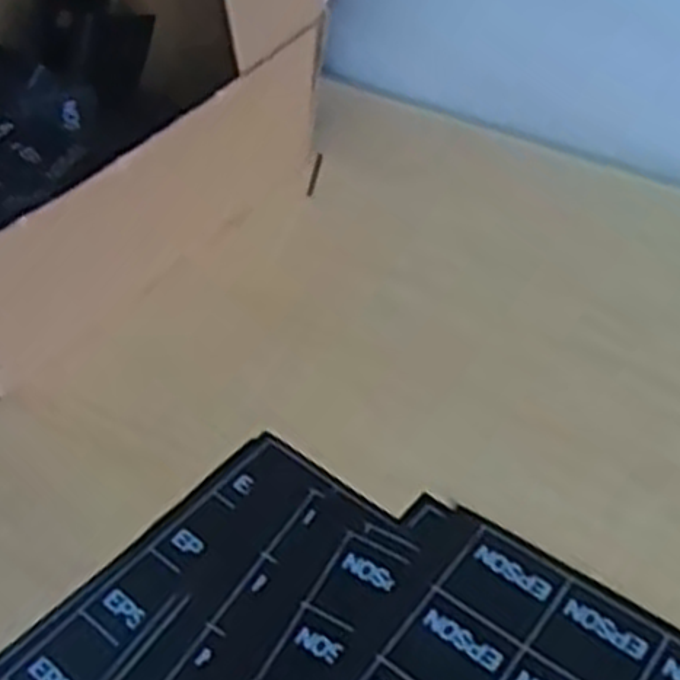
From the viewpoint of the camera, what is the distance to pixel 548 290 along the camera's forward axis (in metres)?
0.598

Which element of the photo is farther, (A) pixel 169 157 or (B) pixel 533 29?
(B) pixel 533 29

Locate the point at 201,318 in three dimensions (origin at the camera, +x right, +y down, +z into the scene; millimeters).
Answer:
(-81, -13, 640)

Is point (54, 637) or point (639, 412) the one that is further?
point (639, 412)

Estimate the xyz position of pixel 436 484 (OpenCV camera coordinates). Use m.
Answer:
(0.042, 0.064, 0.525)

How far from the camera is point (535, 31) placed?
747mm

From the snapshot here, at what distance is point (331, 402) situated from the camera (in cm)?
55.2

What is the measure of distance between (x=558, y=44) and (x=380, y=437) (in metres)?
0.348

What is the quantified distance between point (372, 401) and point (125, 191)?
0.159 metres

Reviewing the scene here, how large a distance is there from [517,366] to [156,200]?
201mm

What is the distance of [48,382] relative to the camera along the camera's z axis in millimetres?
533

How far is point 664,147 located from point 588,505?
355 millimetres

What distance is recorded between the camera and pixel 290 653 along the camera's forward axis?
0.451 meters

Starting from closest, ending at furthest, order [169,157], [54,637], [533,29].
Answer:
[54,637], [169,157], [533,29]

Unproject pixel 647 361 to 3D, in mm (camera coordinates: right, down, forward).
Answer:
(150, 9, 575)

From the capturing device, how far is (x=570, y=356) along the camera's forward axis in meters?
0.575

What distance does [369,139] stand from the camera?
2.178 feet

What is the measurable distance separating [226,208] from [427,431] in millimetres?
171

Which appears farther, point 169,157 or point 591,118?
point 591,118

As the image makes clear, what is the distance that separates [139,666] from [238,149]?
28.1 centimetres

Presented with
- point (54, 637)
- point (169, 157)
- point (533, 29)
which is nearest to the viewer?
point (54, 637)

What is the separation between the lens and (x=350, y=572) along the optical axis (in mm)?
478

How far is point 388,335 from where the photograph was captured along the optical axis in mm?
582
